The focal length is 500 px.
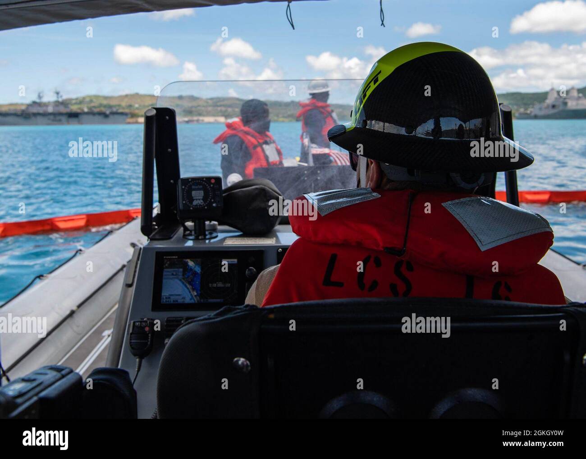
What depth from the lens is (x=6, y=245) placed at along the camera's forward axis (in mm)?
9547

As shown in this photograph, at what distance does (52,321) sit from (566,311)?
3.53m

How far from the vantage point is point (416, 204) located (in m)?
0.94

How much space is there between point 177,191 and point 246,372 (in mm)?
1617

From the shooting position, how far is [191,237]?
7.66 ft

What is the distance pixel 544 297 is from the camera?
1.00 metres

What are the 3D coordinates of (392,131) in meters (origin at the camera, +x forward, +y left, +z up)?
(1.10, -0.22, 0.21)

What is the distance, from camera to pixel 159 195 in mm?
2580

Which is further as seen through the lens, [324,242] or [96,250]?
[96,250]

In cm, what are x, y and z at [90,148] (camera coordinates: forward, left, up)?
(251, 101, 40)

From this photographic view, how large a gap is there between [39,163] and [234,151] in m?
32.5

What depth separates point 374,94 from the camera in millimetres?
1149

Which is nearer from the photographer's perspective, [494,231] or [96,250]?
[494,231]

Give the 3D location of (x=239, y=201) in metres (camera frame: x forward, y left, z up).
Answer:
(2.33, 0.25, 0.13)

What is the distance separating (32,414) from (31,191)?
23.1 m

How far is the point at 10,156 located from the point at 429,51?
1595 inches

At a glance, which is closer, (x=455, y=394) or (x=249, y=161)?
(x=455, y=394)

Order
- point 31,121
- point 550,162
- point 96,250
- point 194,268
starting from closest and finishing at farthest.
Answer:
1. point 194,268
2. point 96,250
3. point 550,162
4. point 31,121

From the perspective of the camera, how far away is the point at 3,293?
749 cm

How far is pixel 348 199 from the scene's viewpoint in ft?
3.24

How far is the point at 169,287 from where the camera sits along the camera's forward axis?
2.21m

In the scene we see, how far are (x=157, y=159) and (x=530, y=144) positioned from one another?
28.8 metres

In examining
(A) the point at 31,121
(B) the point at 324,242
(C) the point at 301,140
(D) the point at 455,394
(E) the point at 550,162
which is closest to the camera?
(D) the point at 455,394
